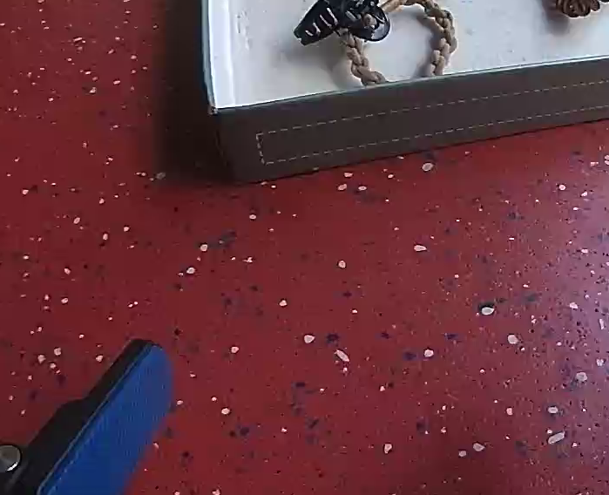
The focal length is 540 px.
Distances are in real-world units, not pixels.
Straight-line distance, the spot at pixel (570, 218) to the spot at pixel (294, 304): 4 inches.
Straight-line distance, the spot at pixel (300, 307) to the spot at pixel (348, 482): 2 inches.
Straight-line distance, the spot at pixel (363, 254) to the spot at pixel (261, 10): 6 inches.
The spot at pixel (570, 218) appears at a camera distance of 7 inches.
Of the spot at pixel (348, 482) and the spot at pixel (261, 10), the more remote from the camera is the spot at pixel (261, 10).
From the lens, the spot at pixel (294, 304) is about 6 inches away.
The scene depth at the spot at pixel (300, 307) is 6 inches.
